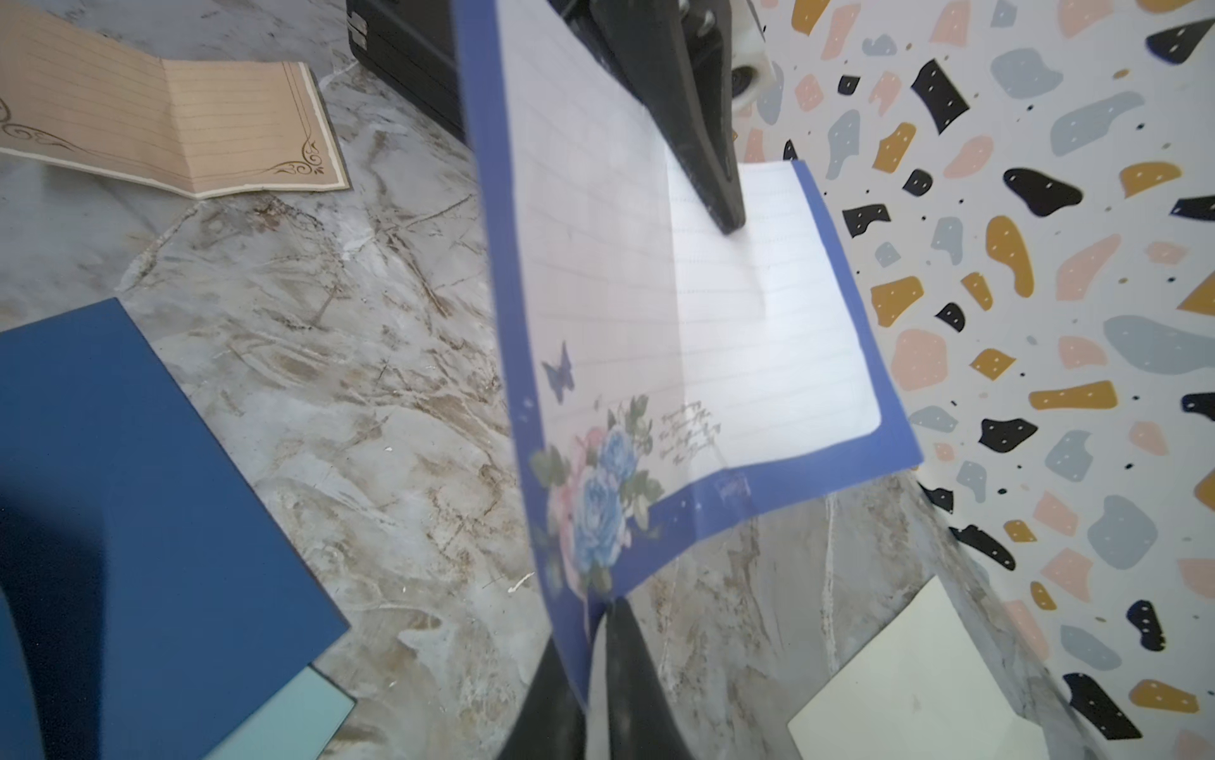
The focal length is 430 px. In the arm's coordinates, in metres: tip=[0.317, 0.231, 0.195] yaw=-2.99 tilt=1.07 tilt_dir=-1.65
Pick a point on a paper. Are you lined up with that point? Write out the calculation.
Paper: at (192, 128)
Spot straight below the gripper: (601, 620)
Offset right in the picture ≈ -0.247 m
Offset up in the picture ≈ 0.292 m
Picture right, in the arm's axes = (cos(yaw), sin(yaw)) = (cos(-2.99), sin(-2.99)) = (-0.989, -0.151)
Picture up, in the arm's axes = (-sin(yaw), cos(yaw)) = (0.151, -0.989)
Move = offset right · picture right + offset up · picture up = -0.247 · (-0.989, -0.151) + 0.292 · (0.151, -0.989) = (0.288, -0.251) m
Target = tip + move = (0.317, 0.231) + (0.288, -0.251) = (0.605, -0.020) m
Length of the move = √(0.288² + (-0.251)²) = 0.382 m
Lined up (within 0.02 m)? 0.382 ≥ 0.02, so no
